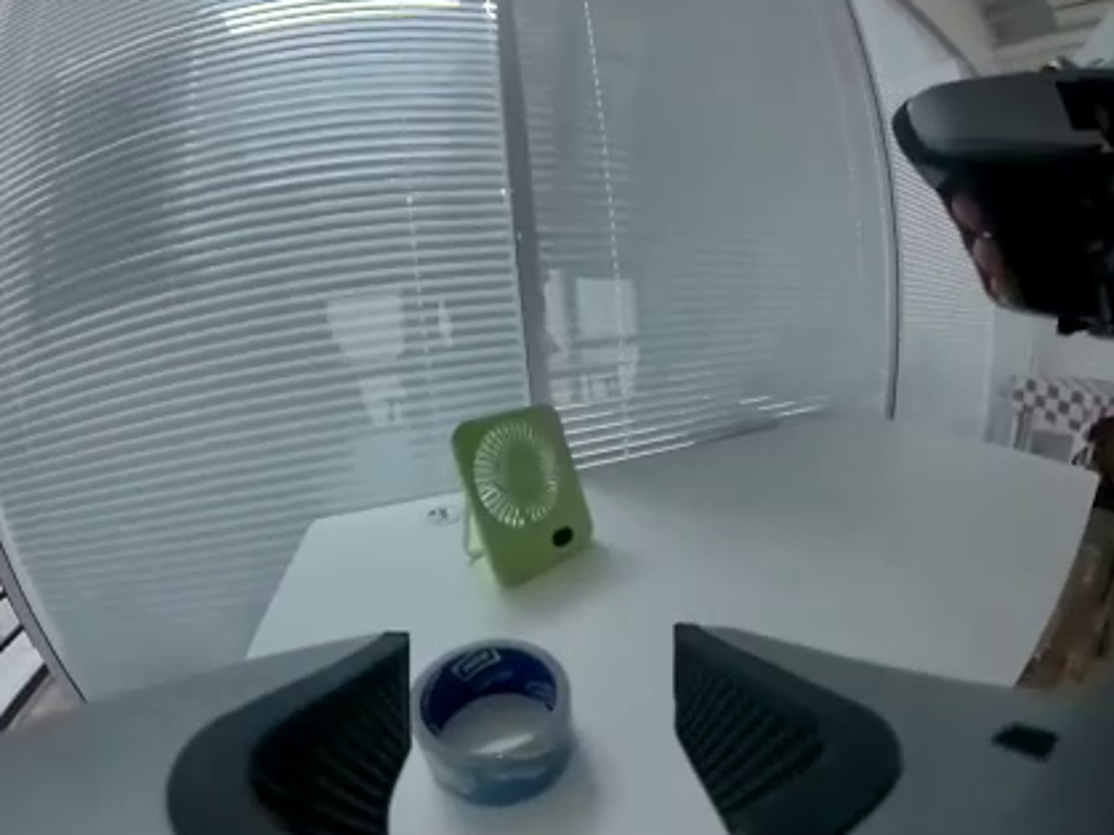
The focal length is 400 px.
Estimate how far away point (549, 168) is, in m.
0.482
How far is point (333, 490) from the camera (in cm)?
48.5
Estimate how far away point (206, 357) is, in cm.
38.6
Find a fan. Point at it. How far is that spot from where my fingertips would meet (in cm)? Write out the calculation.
Where the fingertips would meet: pixel (573, 628), depth ~ 11.0 cm
Fan: pixel (525, 498), depth ~ 37.7 cm
Ahead = object depth - fingertip depth = 37.7 - 11.0 = 26.7 cm
Right of the fingertips ~ -2.8 cm
Down from the fingertips ~ -0.2 cm
Total distance = sqrt(ahead**2 + right**2 + down**2) = sqrt(26.7**2 + (-2.8)**2 + (-0.2)**2) = 26.8 cm
